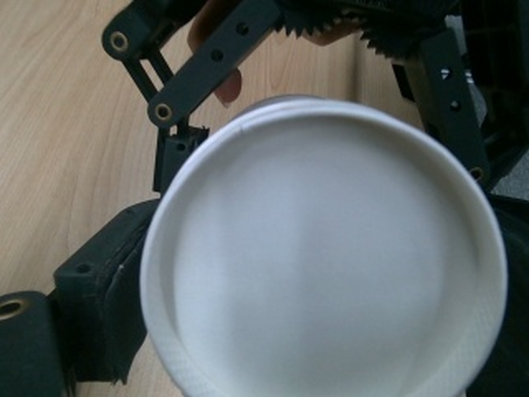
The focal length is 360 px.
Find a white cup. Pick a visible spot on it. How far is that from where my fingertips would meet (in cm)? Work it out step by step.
Where the fingertips would meet: pixel (300, 222), depth ≈ 11.4 cm
White cup: pixel (324, 263), depth ≈ 7.2 cm
Ahead = object depth − fingertip depth = 7.2 − 11.4 = -4.2 cm
Right of the fingertips ≈ 0.1 cm
Down from the fingertips ≈ 0.6 cm
Straight-line distance = √(ahead² + right² + down²) = √((-4.2)² + 0.1² + 0.6²) = 4.2 cm
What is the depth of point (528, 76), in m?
0.10
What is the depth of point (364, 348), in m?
0.08
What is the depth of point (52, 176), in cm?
25.7
